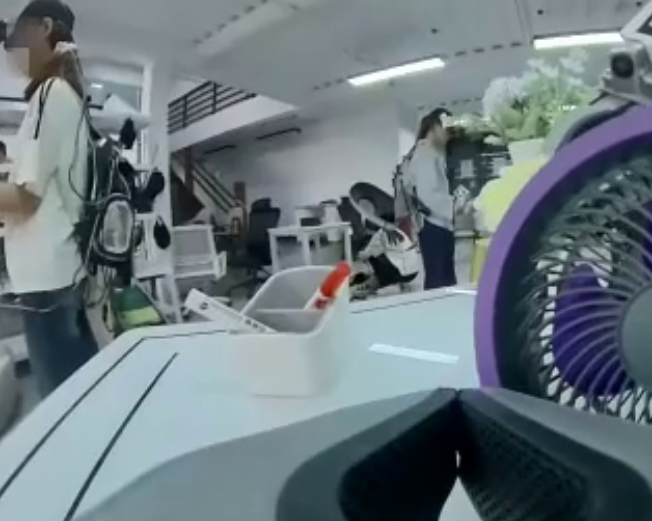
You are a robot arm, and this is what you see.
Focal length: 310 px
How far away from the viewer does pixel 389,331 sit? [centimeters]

41.5

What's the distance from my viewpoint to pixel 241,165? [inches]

214.6

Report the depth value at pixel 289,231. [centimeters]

361.1

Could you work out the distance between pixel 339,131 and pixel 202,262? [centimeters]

280.1

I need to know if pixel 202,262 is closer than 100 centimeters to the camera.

no

